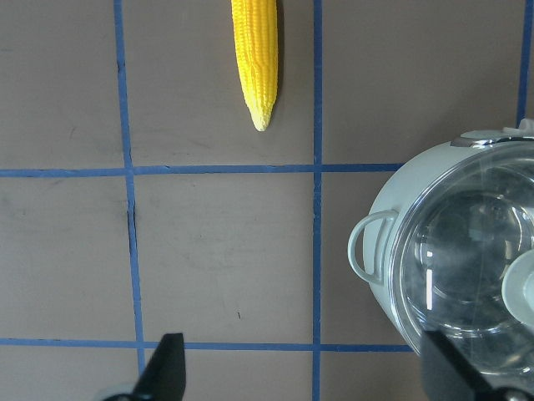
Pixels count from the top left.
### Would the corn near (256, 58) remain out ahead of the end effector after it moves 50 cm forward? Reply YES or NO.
NO

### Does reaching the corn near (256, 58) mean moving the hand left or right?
left

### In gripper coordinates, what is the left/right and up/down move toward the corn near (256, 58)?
left: 2.7 cm and up: 18.7 cm

